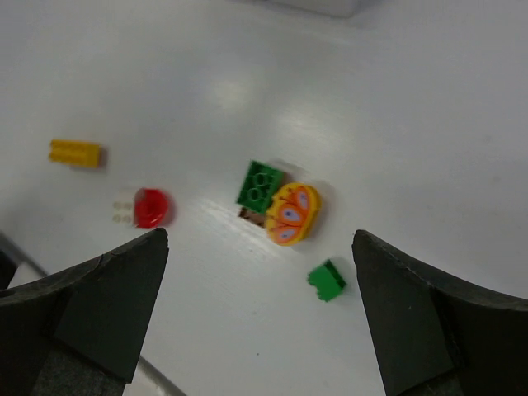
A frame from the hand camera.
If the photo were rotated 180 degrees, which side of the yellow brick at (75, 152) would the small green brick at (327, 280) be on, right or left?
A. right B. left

B. left

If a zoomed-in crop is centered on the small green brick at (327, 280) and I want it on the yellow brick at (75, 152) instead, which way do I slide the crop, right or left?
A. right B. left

B. left

